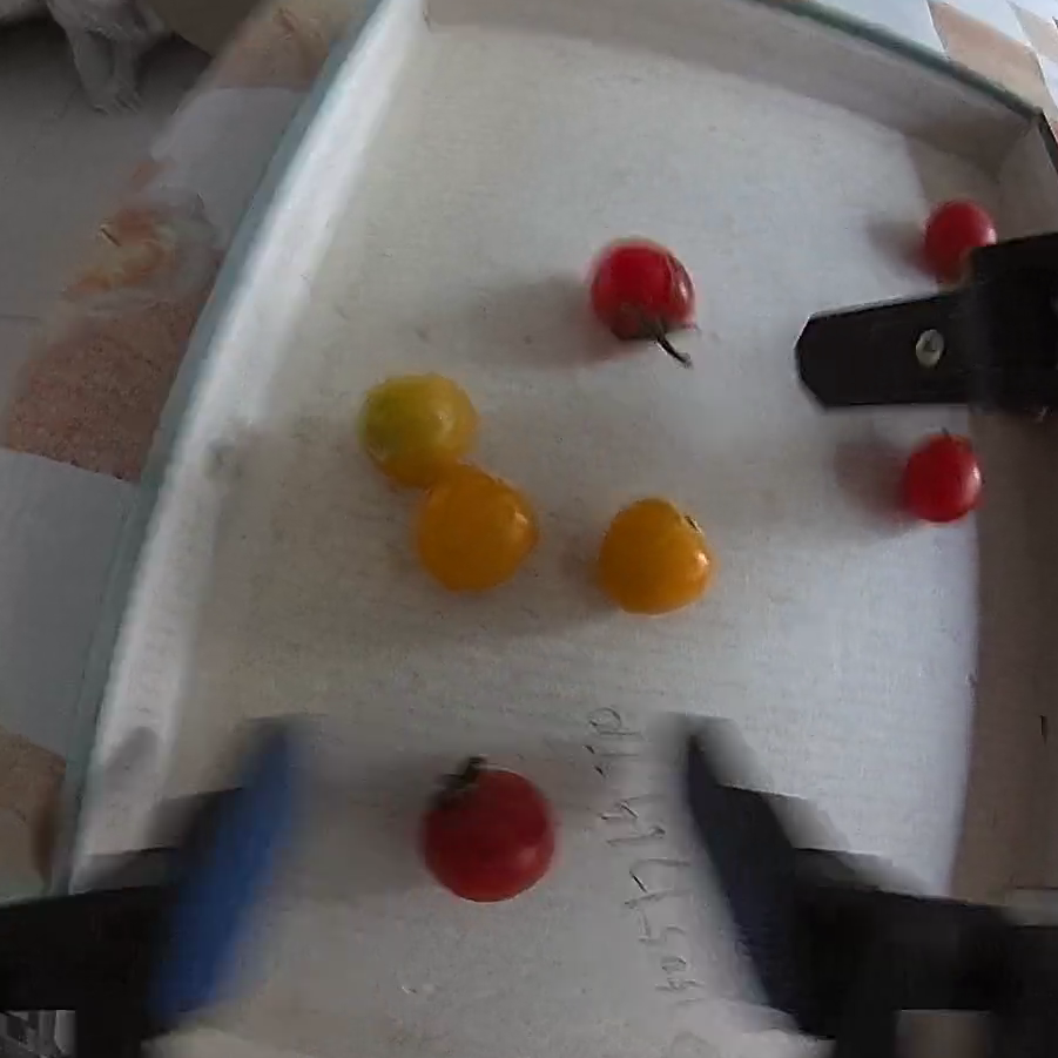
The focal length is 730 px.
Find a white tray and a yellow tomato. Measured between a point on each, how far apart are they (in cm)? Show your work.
White tray: at (958, 691), depth ≈ 13.5 cm
Yellow tomato: at (476, 531), depth ≈ 12.5 cm
Gap across the image ≈ 11.3 cm
Depth gap = 13.5 - 12.5 = 1.0 cm
Straight-line distance = √(gap across the image² + depth gap²) = √(11.3² + 1.0²) = 11.3 cm
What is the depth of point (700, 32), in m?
0.176
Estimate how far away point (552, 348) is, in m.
0.155
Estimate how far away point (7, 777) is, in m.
0.130
